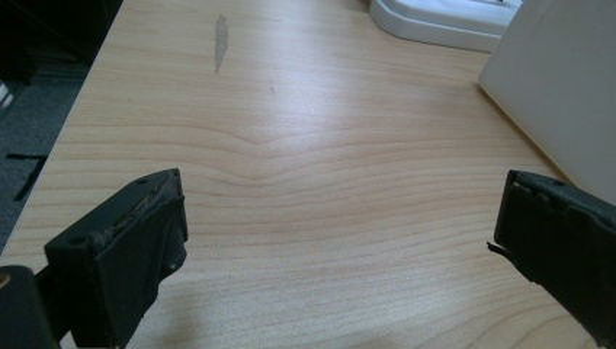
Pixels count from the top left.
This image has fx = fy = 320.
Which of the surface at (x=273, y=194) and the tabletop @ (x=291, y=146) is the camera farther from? tabletop @ (x=291, y=146)
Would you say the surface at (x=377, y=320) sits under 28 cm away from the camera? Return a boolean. true
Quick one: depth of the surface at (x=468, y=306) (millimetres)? 152
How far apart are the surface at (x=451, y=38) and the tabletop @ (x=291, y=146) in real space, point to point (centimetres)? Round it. 28
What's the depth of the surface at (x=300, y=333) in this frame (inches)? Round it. 5
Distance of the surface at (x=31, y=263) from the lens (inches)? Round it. 5
